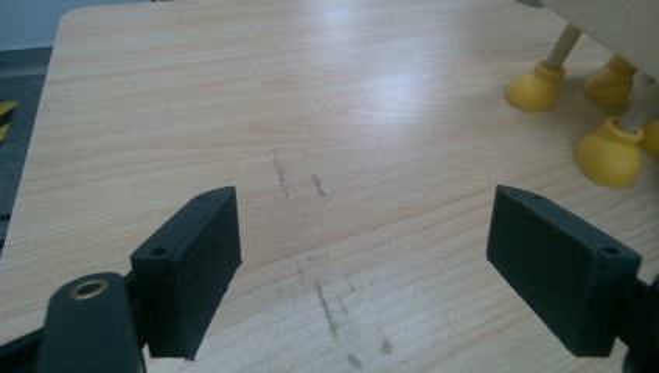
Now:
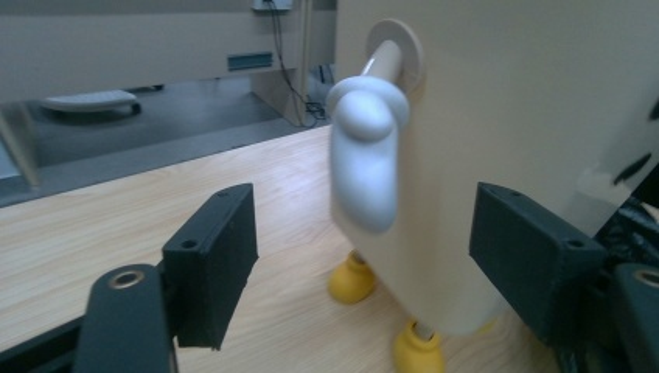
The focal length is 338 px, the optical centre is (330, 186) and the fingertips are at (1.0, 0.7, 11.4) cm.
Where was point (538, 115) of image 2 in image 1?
out of view
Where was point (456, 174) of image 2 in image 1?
out of view
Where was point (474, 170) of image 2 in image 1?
out of view
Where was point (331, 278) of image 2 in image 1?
[513, 86]
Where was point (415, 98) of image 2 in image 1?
out of view
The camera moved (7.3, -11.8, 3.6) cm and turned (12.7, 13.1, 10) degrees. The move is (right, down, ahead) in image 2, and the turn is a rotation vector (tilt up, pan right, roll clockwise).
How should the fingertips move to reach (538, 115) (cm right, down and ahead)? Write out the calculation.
Match in image 1: out of view, so can't triangulate
Depth ≈ 12.5 cm
Right of the camera = (x − centre x) × depth ÷ focal length = (538 − 330) × 12.5 ÷ 338 = 7.7 cm
Down from the camera = (y − centre y) × depth ÷ focal length = (115 − 186) × 12.5 ÷ 338 = -2.6 cm
Offset = (right, down, depth) − fingertips = (7.7, -2.6, 12.5) − (1.0, 0.7, 11.4) = (6.7, -3.3, 1.1) cm
Would closing now pinch that exact spot? no
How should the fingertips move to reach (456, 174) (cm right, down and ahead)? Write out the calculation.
Match in image 1: out of view, so can't triangulate
Depth ≈ 15.9 cm
Right of the camera = (x − centre x) × depth ÷ focal length = (456 − 330) × 15.9 ÷ 338 = 5.9 cm
Down from the camera = (y − centre y) × depth ÷ focal length = (174 − 186) × 15.9 ÷ 338 = -0.6 cm
Offset = (right, down, depth) − fingertips = (5.9, -0.6, 15.9) − (1.0, 0.7, 11.4) = (4.9, -1.3, 4.5) cm
Would closing now pinch that exact spot? no
